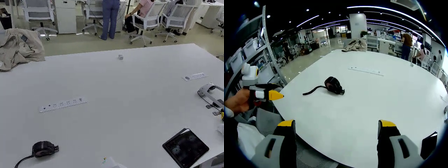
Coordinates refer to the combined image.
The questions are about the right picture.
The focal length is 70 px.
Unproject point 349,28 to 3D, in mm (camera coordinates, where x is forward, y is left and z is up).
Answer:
(4503, -928, 4533)

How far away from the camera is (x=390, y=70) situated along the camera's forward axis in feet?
1.698

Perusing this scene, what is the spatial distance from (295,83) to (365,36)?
134.62 inches

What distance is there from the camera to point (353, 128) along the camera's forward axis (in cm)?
26.0

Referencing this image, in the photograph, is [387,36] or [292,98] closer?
[292,98]

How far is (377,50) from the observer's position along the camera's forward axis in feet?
8.015

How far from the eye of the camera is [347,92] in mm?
411

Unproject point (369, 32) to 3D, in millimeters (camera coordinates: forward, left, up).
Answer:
(3975, -2381, 3992)

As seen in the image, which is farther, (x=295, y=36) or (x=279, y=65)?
(x=295, y=36)

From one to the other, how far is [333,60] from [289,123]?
79.2cm

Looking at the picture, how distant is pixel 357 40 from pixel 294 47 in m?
4.978

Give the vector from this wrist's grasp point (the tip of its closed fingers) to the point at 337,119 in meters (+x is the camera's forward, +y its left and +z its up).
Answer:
(0.175, 0.003, -0.084)

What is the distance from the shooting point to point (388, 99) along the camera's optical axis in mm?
330

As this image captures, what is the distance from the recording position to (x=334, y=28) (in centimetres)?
489.1

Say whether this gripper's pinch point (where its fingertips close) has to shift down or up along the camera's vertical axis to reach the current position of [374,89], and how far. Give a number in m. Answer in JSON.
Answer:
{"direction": "up", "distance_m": 0.044}

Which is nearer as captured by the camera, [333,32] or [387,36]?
[387,36]

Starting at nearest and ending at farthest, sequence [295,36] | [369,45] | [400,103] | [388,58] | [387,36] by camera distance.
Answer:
[400,103] < [388,58] < [369,45] < [387,36] < [295,36]

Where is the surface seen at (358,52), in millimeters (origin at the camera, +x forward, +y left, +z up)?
(895, -285, 453)

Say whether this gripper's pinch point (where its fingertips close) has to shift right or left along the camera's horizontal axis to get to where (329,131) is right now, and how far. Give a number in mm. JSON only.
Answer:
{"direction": "left", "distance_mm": 38}

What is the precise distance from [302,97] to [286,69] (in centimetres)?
359.7

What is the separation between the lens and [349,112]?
1.050ft

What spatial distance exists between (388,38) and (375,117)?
542.9 cm

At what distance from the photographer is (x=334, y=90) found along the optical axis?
0.396 meters

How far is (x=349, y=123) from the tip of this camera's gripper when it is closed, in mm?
186

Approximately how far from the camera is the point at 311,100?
404 mm

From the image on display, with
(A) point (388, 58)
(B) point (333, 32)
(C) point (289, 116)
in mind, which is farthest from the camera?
(B) point (333, 32)

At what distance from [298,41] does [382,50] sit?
5.863 metres
